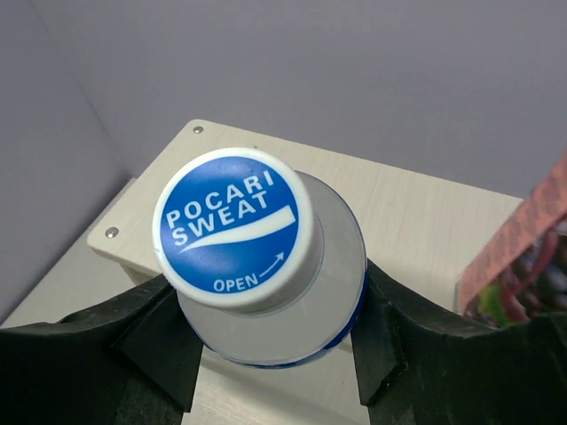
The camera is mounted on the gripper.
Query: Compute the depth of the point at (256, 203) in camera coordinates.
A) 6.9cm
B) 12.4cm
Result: A) 6.9cm
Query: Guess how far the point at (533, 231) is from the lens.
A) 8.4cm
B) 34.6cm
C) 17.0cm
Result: C) 17.0cm
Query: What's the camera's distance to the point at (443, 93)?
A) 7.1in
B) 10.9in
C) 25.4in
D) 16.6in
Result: D) 16.6in
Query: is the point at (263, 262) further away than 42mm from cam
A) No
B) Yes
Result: B) Yes
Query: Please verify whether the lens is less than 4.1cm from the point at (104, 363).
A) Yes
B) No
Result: B) No
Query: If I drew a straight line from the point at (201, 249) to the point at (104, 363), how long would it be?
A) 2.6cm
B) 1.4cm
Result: A) 2.6cm
